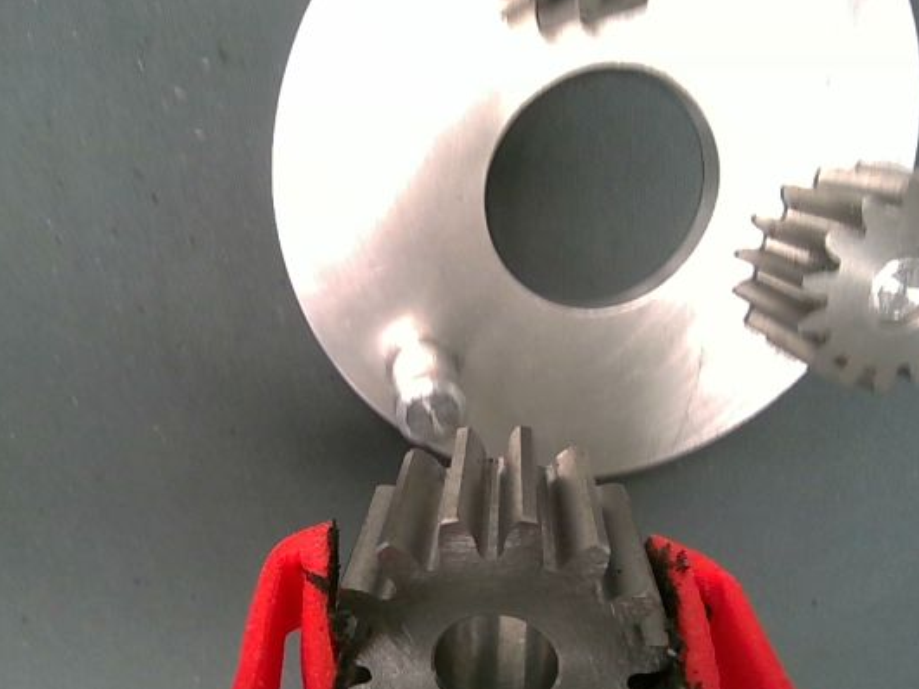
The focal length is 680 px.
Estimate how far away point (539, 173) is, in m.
0.146
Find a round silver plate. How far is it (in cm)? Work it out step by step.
Location: (393, 193)
Opposite edges: (596, 33), (596, 466)
Size in pixels = 466 - 33 = 433 px
Real size: about 9.8 cm
Distance from the camera = focal length * real size / size in pixels = 680 * 9.8 / 433 = 15.4 cm
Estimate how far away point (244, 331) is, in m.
0.156
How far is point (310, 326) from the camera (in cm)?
15.7
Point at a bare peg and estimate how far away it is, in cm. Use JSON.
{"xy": [426, 383], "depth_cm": 14.7}
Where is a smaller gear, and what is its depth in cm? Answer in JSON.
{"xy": [494, 656], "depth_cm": 8.9}
